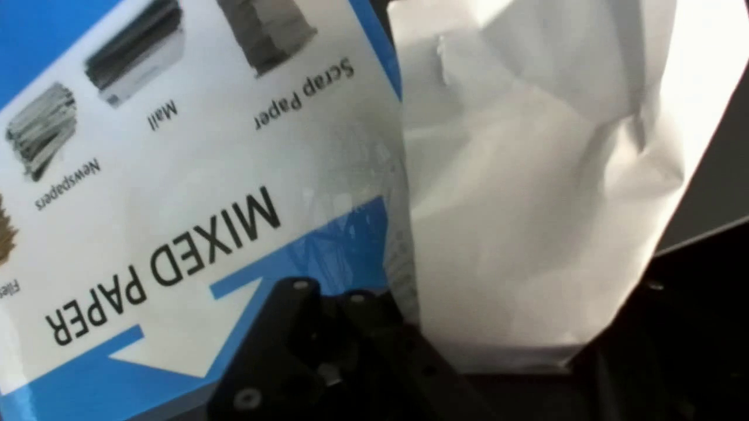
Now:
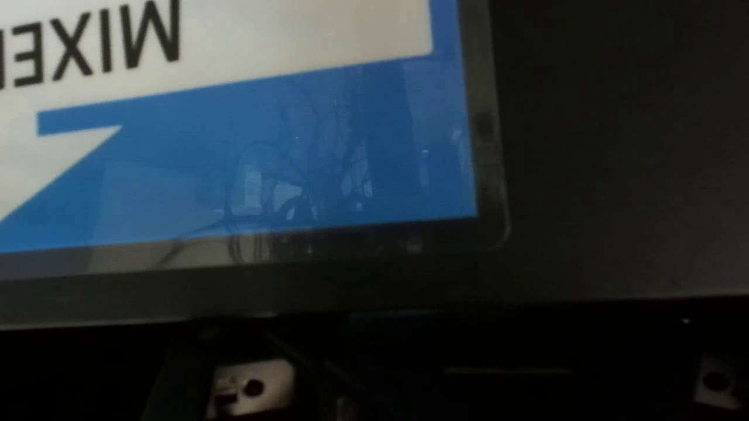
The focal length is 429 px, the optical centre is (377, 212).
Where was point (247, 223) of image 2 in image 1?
hidden
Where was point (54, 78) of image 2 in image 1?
[210, 262]
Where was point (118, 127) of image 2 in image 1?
[260, 279]
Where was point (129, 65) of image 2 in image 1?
[251, 238]
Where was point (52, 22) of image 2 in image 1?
[195, 229]
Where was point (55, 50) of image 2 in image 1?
[204, 245]
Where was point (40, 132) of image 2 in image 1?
[215, 297]
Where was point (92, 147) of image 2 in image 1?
[249, 297]
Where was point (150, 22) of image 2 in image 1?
[254, 209]
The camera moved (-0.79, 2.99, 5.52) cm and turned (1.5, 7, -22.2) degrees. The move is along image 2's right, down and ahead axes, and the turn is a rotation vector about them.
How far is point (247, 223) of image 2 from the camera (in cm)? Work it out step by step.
Match in image 1: hidden, so can't triangulate
Depth ≈ 10.7 cm
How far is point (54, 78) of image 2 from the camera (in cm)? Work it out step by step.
Match in image 1: (210, 262)
Lens distortion: small
Corrected for the turn = (210, 262) rotated by (-1.5, -7, 22.2) degrees = (138, 195)
Disparity in y = 195 - 78 = 117 px
Pixels from centre = 195 - 212 = -17 px
Depth = (focal length * move down - pixels from centre * move ahead) / disparity = (429 * 2.99 - (-17) * 5.52) / 117 = (1282.71 - (-93.84)) / 117 = 1376.55 / 117 = 11.8 cm
